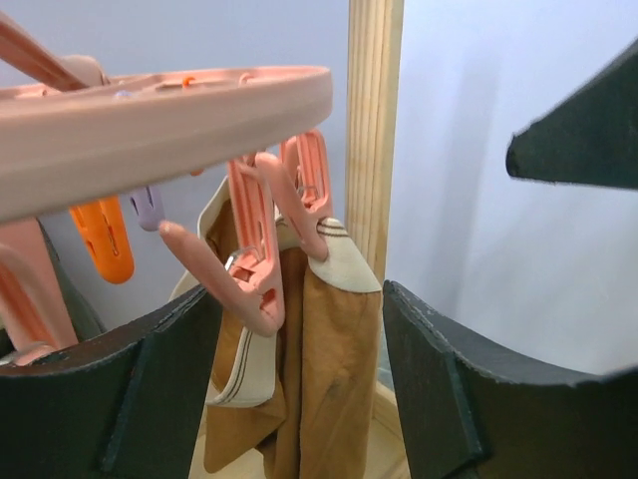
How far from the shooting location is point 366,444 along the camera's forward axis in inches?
9.18

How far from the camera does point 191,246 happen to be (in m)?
0.10

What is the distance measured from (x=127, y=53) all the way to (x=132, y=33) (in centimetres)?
1.7

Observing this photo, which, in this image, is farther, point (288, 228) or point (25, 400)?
point (288, 228)

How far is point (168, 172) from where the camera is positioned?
0.08 metres

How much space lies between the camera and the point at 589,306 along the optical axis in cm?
53.8

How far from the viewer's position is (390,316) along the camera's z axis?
0.14 m

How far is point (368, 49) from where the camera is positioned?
12.82 inches

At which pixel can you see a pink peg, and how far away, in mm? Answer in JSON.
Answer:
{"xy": [254, 270], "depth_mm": 124}

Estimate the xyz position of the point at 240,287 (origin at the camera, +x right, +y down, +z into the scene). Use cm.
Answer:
(-2.3, 1.4, 11.6)

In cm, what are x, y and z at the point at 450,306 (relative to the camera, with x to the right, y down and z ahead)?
(23.4, 11.5, 68.9)

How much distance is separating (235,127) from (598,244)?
22.55 inches

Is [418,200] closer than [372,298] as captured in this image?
No

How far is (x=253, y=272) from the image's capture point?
0.12 meters

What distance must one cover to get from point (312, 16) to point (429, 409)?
16.73 inches

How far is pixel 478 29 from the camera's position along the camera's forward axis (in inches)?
20.41

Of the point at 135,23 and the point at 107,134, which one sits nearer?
the point at 107,134

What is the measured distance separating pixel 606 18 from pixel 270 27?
375 mm
